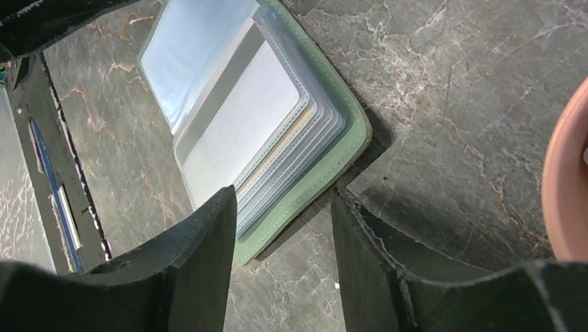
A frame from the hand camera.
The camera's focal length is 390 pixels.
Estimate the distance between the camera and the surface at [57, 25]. ~20.4cm.
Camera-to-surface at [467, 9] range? ~12.4cm.
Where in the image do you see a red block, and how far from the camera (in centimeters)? Red block not visible.
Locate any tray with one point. [572, 146]
